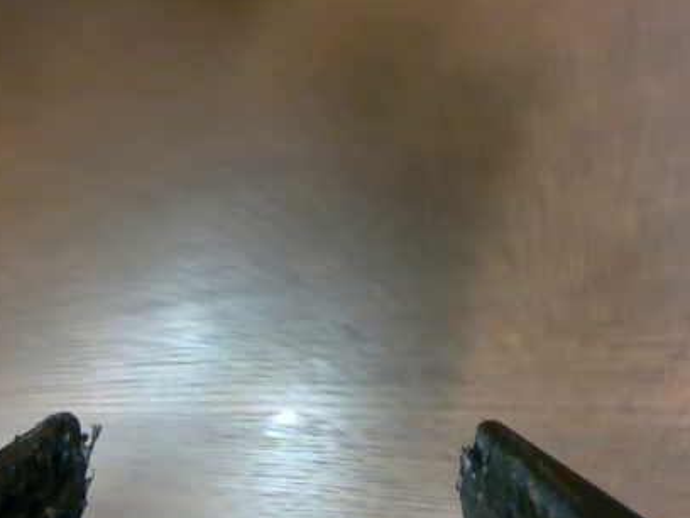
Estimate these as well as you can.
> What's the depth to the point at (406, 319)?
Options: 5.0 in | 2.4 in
5.0 in
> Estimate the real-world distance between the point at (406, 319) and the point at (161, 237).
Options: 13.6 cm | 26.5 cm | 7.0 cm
7.0 cm
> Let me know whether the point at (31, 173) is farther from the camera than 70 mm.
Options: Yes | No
Yes
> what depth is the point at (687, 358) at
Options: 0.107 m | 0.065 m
0.107 m
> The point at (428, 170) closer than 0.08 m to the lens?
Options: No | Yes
No
